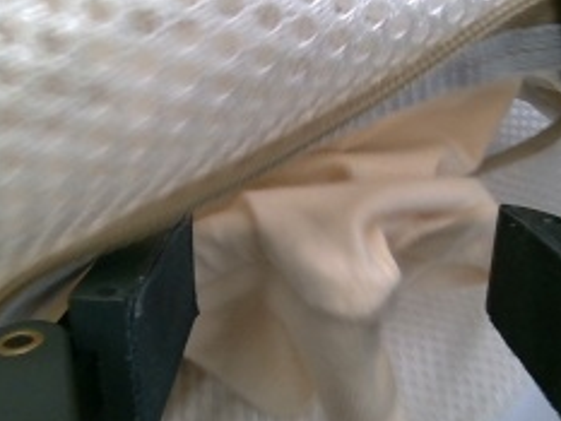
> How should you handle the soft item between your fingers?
Pinch a raised fold gently and lift slowly so it doesn't snag on the mesh around it.
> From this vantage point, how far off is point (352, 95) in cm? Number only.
9.3
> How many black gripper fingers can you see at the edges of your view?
You can see two black gripper fingers, one on the left and one on the right.
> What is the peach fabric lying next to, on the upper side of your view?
A white mesh item with beige trim
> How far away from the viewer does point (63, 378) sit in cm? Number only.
6.3
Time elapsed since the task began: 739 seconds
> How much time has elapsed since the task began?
739 seconds have elapsed since the task began.
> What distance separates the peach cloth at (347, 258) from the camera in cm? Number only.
10.6
